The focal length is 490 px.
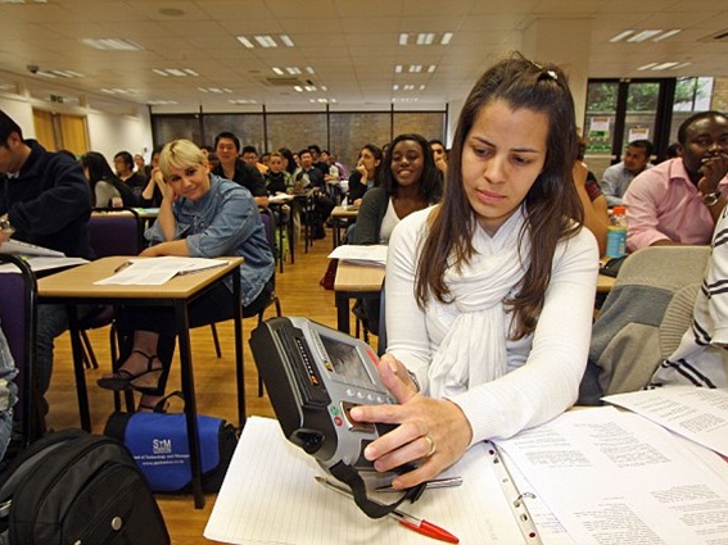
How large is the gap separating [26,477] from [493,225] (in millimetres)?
1000

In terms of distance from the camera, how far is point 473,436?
0.63m

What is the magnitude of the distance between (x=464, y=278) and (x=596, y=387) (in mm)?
466

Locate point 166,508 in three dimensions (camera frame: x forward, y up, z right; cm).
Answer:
(167, -80, -67)

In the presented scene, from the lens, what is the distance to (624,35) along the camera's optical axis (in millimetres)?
6707

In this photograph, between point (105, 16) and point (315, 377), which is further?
point (105, 16)

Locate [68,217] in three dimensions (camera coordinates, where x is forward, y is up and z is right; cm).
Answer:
(227, 25, -136)

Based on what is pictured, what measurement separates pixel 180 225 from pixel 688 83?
1119 centimetres

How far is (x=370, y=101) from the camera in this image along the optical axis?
44.9 ft

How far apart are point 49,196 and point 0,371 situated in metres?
1.39

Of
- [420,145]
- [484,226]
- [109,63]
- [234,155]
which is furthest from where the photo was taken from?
[109,63]

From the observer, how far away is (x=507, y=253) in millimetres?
953

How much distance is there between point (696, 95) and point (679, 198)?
9.98 metres

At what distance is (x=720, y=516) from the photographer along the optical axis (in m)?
0.50

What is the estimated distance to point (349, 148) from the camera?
14.8 meters

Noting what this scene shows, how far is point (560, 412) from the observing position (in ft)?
2.40

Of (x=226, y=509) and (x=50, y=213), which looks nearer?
(x=226, y=509)

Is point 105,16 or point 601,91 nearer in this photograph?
point 105,16

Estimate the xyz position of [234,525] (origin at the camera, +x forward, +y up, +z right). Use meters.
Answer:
(0.50, -0.26, -0.13)

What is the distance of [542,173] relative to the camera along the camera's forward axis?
0.96m

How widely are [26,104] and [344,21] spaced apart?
298 inches

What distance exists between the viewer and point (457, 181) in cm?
100

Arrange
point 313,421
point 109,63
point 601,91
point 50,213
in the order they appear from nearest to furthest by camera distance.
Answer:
point 313,421 < point 50,213 < point 109,63 < point 601,91
